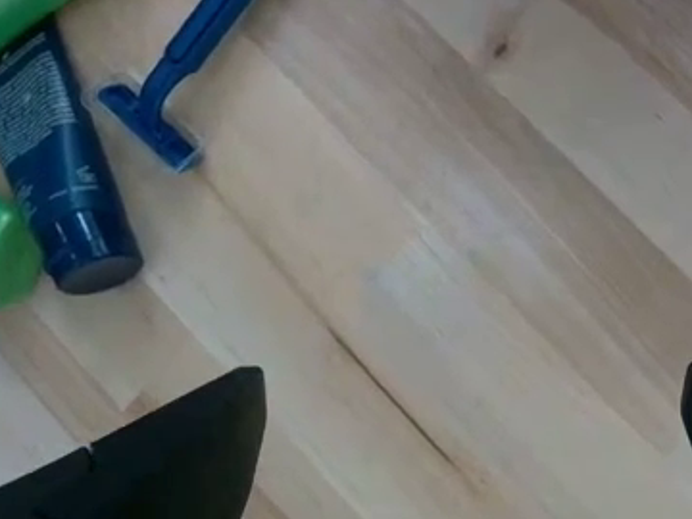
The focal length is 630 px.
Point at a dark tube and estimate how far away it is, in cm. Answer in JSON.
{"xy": [20, 83], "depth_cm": 21.9}
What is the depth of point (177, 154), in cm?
20.9
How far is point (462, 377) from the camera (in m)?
0.204
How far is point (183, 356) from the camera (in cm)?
22.7
